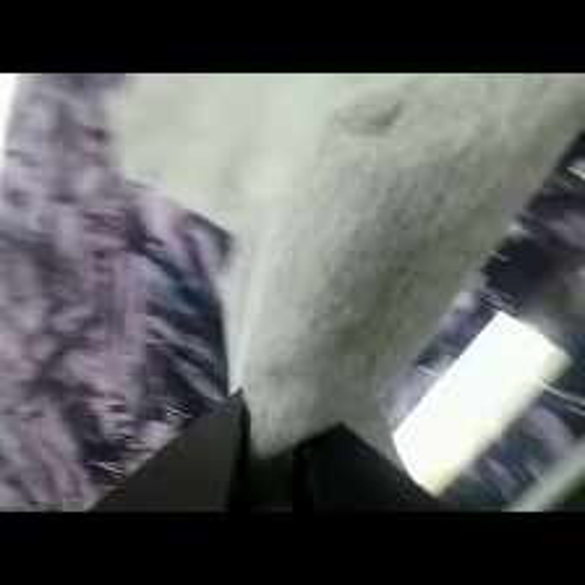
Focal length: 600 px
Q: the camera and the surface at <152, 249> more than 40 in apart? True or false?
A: False
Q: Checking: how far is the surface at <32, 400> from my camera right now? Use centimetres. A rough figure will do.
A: Roughly 60 cm.
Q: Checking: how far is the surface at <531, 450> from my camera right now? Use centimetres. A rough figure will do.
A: 37 cm.
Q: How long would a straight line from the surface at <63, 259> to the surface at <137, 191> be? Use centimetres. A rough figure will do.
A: I'd say 11 cm.
